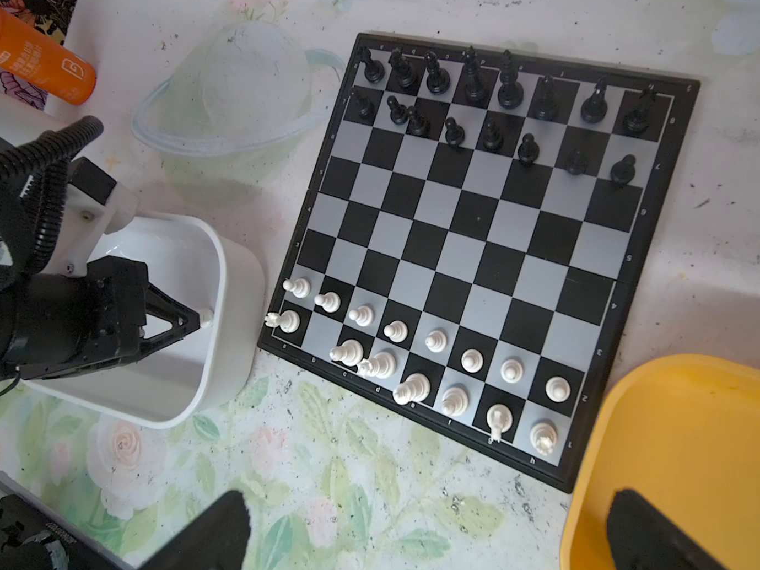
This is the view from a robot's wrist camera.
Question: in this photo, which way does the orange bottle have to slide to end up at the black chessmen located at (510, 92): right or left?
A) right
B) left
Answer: A

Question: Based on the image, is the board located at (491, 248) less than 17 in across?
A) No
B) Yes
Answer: B

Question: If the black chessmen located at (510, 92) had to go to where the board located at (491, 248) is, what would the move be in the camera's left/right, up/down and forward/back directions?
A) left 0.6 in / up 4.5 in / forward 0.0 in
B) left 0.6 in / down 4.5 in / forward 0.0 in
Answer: B

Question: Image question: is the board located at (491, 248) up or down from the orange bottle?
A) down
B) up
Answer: A

